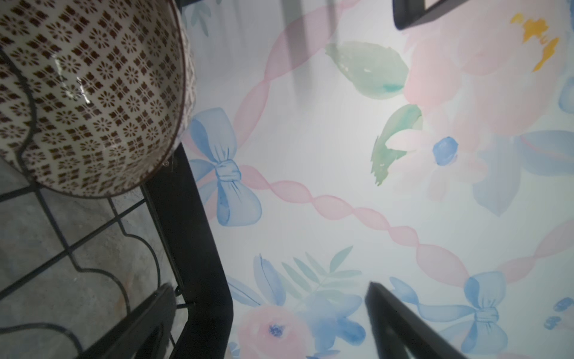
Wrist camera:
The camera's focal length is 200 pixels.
What's the approach-axis offset to the mosaic bowl @ 100,56 from the fingertips?
(A) 8.9 cm
(B) 17.5 cm

A

What move in the plane at right angles to the fingers makes the tool tip face the mosaic bowl @ 100,56 head-on?
(A) left: 10.8 cm / down: 9.6 cm
(B) left: 10.8 cm / up: 9.6 cm
(C) right: 10.8 cm / up: 9.6 cm
(D) right: 10.8 cm / down: 9.6 cm

B

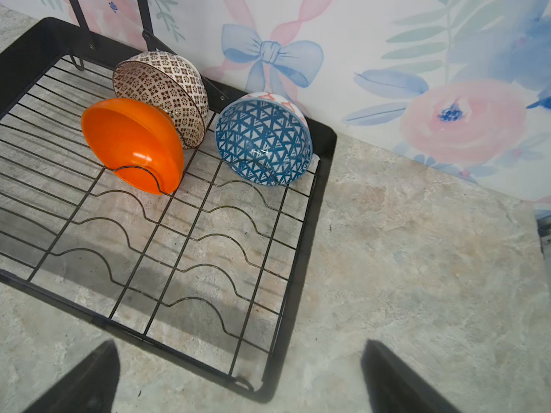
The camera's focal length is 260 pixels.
What's the approach-axis offset to the orange bowl @ 130,133 from the fingertips?
(A) 11.8 cm
(B) 23.2 cm
(C) 3.1 cm
(D) 6.0 cm

B

What move in the plane at right angles to the fingers makes the tool tip face the orange bowl @ 130,133 head-on?
(A) left: 12.1 cm / down: 2.9 cm
(B) left: 12.1 cm / up: 2.9 cm
(C) right: 12.1 cm / up: 2.9 cm
(D) right: 12.1 cm / down: 2.9 cm

B

